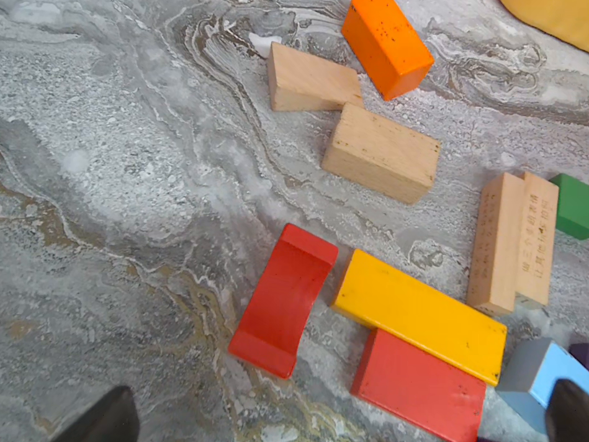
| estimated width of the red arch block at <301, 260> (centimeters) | 2.8 |
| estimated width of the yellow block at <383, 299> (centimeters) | 2.8 |
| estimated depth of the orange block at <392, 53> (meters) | 0.258 |
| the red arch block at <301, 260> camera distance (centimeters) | 19.9 |
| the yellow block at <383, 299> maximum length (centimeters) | 9.0 |
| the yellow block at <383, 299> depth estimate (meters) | 0.210 |
